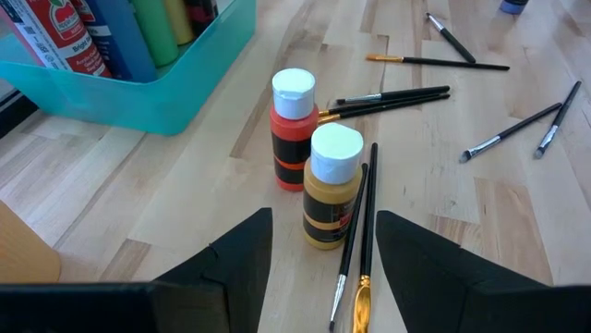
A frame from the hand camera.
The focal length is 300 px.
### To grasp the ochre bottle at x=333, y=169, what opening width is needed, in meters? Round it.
~0.03 meters.

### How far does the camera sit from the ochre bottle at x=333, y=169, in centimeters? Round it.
~16 centimeters.

